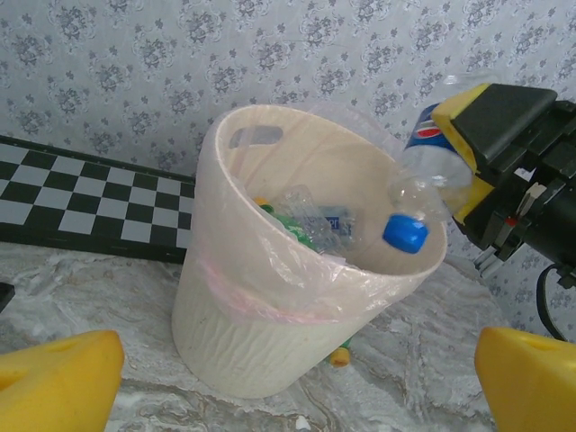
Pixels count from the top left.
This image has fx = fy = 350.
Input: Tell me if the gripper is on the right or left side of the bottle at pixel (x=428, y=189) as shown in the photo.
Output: Left.
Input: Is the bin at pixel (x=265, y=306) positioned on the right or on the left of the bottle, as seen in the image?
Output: Left.
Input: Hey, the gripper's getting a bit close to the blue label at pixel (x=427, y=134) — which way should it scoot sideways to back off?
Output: Left.
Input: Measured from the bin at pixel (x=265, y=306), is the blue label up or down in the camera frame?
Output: Up.
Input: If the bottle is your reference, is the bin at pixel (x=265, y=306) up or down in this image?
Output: Down.
